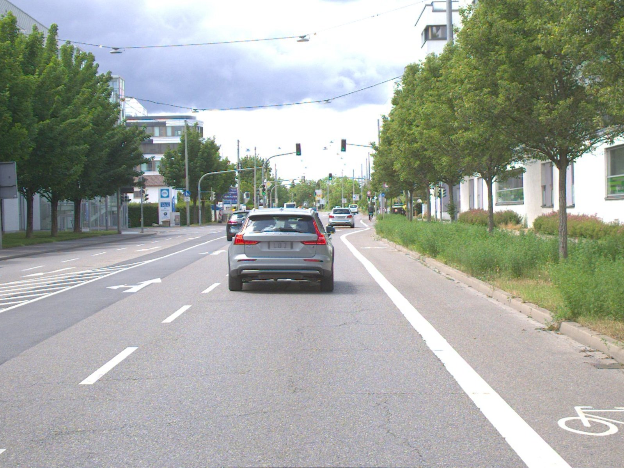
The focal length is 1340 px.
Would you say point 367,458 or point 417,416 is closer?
point 367,458

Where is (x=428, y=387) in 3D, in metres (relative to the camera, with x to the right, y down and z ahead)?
(0.96, 1.26, 11.10)

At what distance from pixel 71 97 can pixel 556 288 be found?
56.7 meters

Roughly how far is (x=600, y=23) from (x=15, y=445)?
9.44 m

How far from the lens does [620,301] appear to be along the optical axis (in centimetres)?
1562

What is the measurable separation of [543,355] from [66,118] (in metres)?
58.0

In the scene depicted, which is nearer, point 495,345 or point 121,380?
point 121,380

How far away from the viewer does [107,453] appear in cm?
810

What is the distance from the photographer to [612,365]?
12654mm

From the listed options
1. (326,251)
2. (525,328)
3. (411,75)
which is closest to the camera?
(525,328)

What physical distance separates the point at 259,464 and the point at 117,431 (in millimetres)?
1406

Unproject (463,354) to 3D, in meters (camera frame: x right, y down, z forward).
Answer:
(1.54, 1.22, 13.57)

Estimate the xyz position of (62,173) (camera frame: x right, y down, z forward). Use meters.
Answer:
(-13.77, -3.31, 73.91)

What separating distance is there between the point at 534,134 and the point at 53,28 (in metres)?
54.8

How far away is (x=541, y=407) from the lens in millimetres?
9964

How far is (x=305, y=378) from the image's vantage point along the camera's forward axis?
458 inches

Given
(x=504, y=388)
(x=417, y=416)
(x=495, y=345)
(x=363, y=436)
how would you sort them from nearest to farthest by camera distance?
1. (x=363, y=436)
2. (x=417, y=416)
3. (x=504, y=388)
4. (x=495, y=345)

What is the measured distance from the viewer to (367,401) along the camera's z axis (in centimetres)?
1014

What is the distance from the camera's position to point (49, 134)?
68202 millimetres

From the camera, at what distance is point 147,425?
917 cm

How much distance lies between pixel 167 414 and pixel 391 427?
160 centimetres

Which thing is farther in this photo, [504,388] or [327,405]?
[504,388]

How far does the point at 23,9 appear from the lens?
68.9 metres
